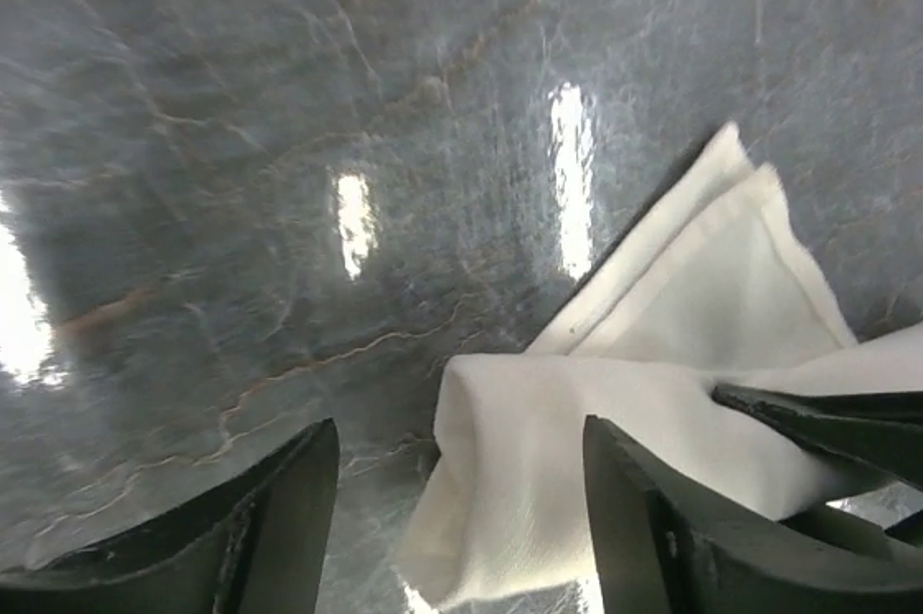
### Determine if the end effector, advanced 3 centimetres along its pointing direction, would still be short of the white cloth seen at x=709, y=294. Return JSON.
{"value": true}

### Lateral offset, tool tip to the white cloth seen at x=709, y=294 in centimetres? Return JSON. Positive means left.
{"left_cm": -8.3}

